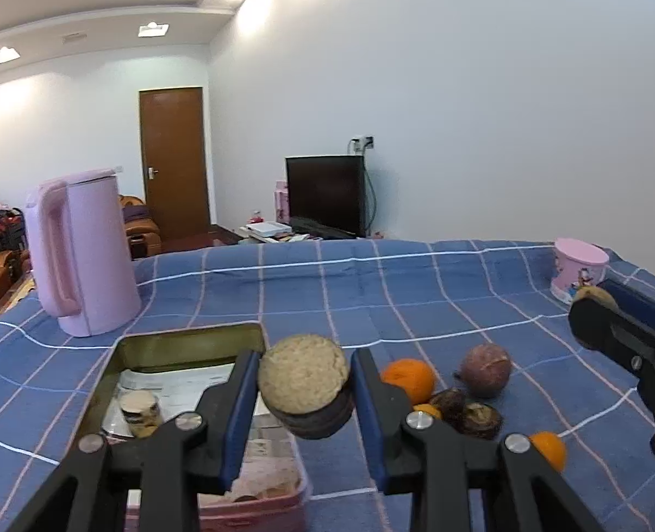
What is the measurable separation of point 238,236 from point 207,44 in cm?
277.9

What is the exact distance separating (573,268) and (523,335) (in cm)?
16.9

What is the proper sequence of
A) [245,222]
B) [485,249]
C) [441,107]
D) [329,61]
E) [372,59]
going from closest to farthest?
[485,249]
[441,107]
[372,59]
[329,61]
[245,222]

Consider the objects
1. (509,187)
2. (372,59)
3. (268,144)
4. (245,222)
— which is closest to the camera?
(509,187)

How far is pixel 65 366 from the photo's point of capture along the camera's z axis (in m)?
0.279

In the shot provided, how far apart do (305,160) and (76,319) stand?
1.843 m

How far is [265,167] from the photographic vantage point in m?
2.826

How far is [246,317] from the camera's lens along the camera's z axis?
0.418 meters

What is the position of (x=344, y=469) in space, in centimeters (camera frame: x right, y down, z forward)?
(1.4, 13.8, 19.5)

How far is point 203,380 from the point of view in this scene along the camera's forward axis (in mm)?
286

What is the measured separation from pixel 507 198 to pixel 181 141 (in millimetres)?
3910

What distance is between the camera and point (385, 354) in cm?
33.1

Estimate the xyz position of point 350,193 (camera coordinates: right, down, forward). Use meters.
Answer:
(0.125, -0.390, 1.755)

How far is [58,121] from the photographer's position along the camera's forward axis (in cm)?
272.5

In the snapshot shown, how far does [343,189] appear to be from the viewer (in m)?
1.793

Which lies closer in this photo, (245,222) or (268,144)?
(268,144)

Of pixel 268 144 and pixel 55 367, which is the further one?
pixel 268 144

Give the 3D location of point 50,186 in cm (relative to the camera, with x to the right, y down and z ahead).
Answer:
(-30.8, -9.3, 26.9)

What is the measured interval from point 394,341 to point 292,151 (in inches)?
90.23

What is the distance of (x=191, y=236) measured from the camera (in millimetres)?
4136

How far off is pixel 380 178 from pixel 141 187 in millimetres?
3219

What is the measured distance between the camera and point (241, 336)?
30.8cm

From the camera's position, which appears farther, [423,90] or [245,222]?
[245,222]
